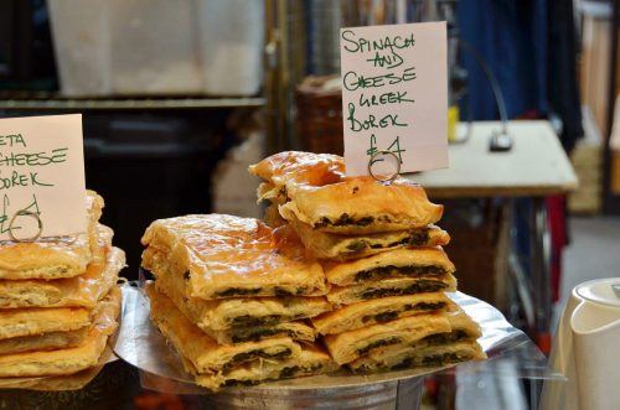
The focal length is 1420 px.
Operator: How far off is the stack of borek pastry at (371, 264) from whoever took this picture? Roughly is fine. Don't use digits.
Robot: Forty-four inches.
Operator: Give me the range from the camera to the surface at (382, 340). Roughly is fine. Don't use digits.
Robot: Forty-four inches.
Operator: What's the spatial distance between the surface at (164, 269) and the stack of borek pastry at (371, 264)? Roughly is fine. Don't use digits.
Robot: Seven inches.
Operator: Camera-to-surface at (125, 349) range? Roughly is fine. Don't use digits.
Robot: Forty-five inches.
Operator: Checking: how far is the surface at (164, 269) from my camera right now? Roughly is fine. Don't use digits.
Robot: Forty-seven inches.
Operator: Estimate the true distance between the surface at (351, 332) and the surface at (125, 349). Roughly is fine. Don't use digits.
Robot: Seven inches.
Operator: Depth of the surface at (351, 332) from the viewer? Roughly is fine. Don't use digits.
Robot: Forty-four inches.
